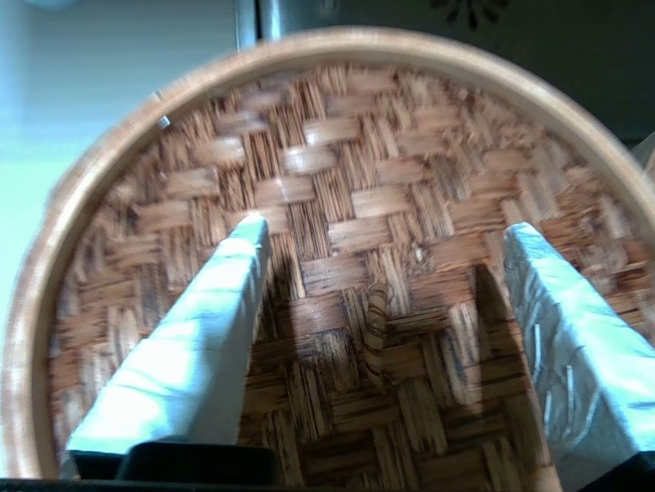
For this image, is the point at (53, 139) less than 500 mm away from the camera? yes
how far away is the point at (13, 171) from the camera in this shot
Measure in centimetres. 32.7 cm
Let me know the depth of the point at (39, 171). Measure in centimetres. 32.8 cm
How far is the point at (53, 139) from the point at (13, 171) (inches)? 1.4 in
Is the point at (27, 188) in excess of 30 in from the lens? no
